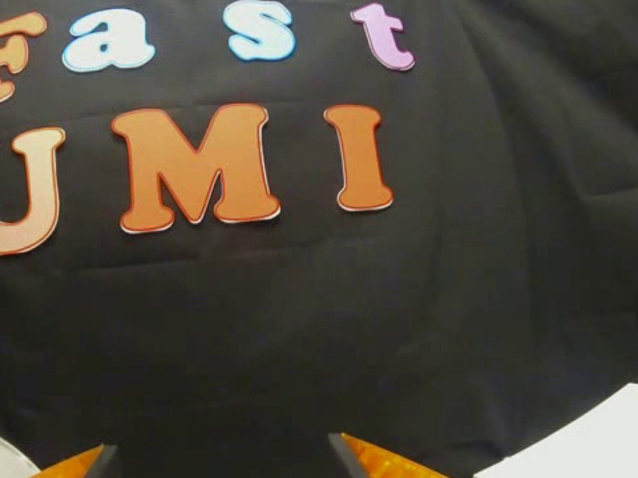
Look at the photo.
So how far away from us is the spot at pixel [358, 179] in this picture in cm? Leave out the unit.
117

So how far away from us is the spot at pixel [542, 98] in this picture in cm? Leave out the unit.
131

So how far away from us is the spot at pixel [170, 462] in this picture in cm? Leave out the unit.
101

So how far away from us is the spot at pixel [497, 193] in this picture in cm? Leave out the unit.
139

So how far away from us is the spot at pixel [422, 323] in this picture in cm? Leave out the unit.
124

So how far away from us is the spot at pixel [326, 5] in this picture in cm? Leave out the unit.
119

